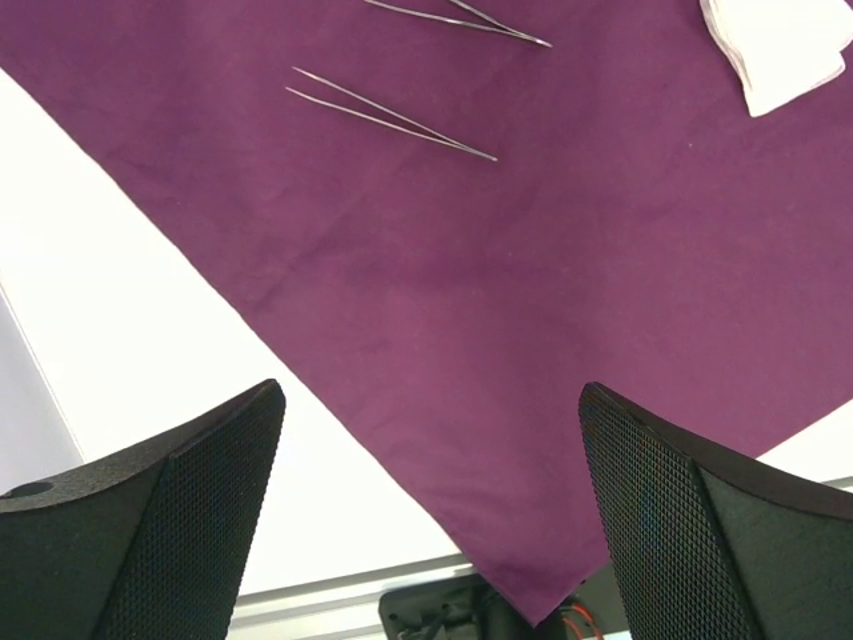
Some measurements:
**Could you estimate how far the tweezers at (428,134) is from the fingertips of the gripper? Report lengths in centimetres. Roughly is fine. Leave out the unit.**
19

